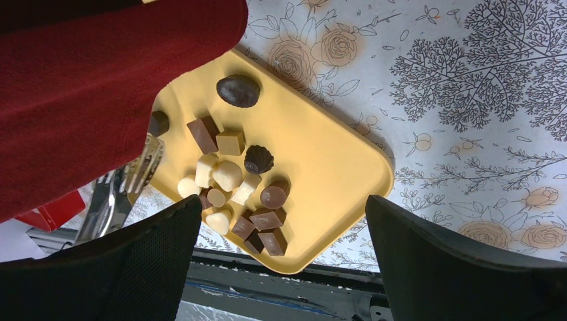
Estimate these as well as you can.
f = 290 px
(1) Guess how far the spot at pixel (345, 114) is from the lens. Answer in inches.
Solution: 9.2 in
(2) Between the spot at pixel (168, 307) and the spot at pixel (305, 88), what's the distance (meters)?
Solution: 0.182 m
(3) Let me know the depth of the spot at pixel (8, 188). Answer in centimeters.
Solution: 11.3 cm
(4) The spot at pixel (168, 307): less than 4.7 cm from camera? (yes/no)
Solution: no
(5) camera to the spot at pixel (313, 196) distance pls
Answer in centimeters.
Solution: 29.0 cm
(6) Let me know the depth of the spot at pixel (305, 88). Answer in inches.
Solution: 9.3 in
